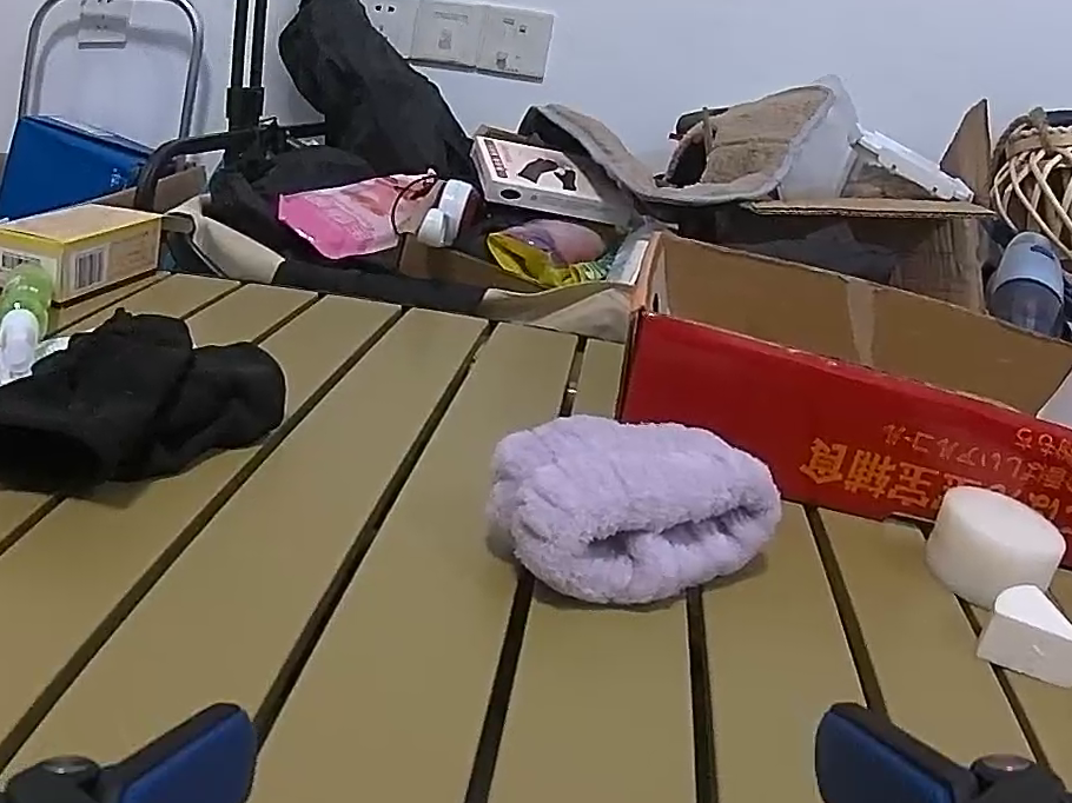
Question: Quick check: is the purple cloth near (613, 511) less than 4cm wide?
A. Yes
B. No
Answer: B

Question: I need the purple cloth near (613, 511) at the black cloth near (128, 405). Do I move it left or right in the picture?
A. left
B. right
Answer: A

